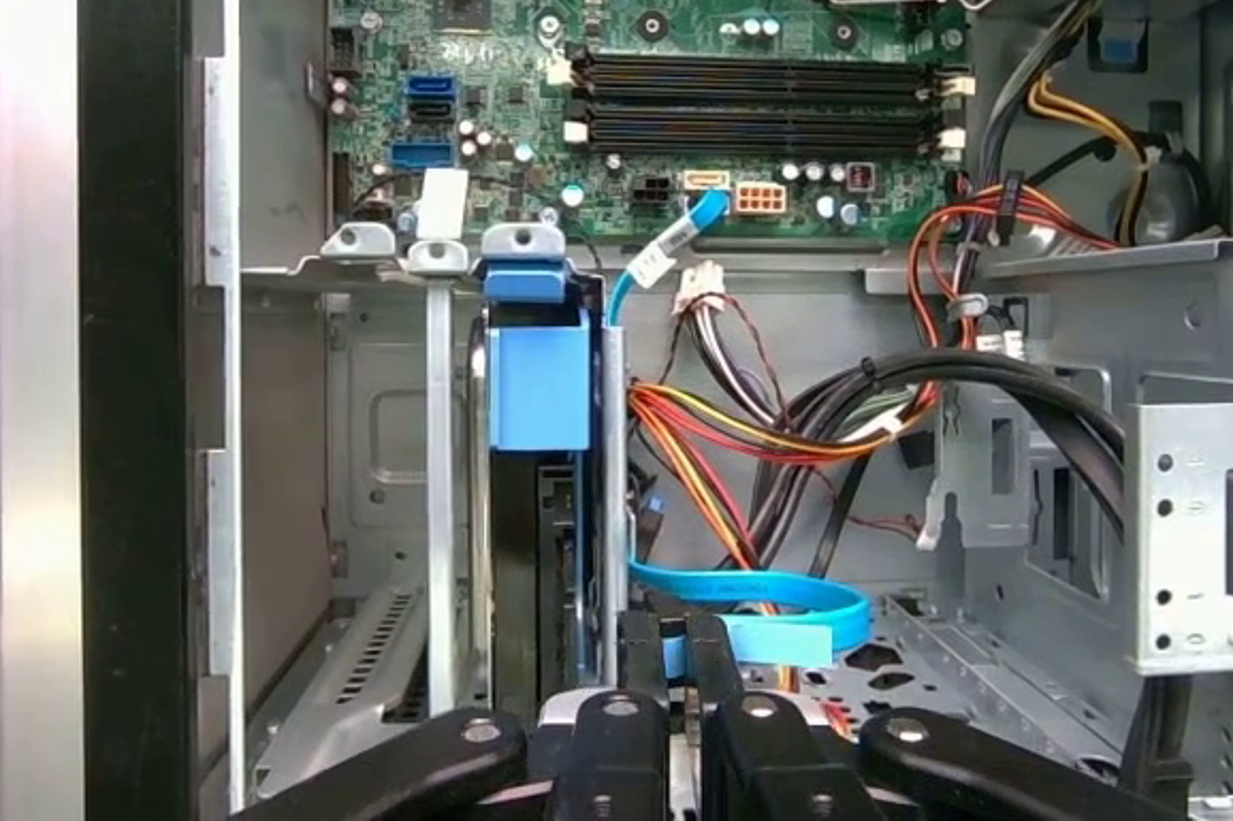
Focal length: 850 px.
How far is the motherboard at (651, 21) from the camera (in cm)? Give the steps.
Real span ~ 24.1 cm
Edge pixels: (331, 21), (963, 21)
Apparent span = 963 - 331 = 632 px
Depth = focal length * real span / apparent span = 850 * 24.1 / 632 = 32.4 cm
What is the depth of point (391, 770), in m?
0.093
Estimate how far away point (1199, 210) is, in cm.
34.1
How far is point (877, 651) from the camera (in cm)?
30.2
